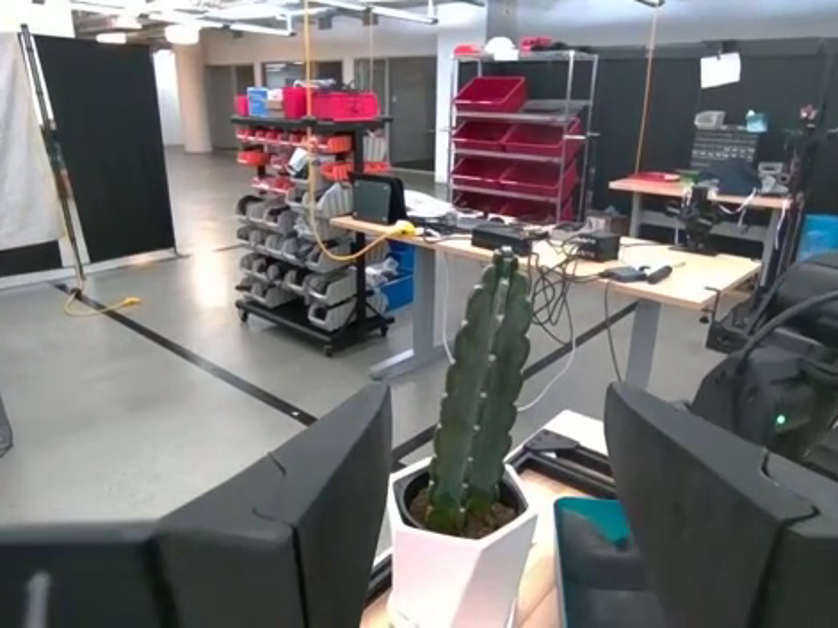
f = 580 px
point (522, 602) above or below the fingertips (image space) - Below
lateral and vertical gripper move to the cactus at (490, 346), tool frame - Right 2cm / down 12cm
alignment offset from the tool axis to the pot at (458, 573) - Left 0cm / down 32cm
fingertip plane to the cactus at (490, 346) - 32cm
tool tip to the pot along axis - 28cm
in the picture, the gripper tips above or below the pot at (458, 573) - Above
